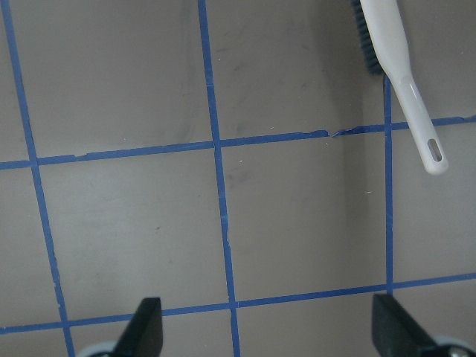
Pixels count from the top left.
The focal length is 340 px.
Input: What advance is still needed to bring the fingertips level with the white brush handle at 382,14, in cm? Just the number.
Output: 26.0
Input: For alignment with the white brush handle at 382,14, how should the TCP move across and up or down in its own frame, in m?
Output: right: 0.154; up: 0.227
